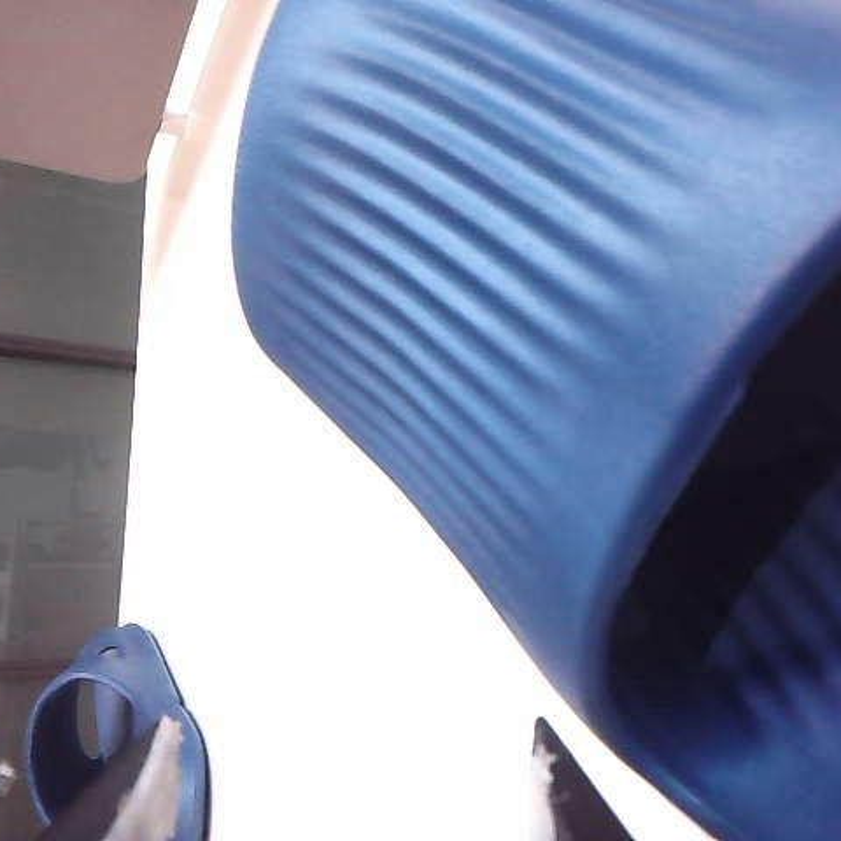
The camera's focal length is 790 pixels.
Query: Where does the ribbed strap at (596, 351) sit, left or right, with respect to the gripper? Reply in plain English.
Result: In this image, the ribbed strap at (596, 351) sits on the gripper's right.
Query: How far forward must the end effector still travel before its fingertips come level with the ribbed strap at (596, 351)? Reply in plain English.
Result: Moving straight along its axis, the tool tip reaches the level of the ribbed strap at (596, 351) after 1.5 cm.
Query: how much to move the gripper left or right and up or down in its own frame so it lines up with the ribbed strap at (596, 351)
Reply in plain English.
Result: To line the gripper up with the ribbed strap at (596, 351) in its own frame, it should move 2.7 cm right and 4.3 cm up.
